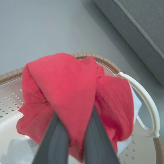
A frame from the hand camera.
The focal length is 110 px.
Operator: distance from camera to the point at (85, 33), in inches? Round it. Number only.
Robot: 16
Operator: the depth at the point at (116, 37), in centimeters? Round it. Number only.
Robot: 46
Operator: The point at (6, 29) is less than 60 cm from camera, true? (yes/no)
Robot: Yes
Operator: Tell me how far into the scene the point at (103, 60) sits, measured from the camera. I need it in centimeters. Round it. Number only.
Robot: 18
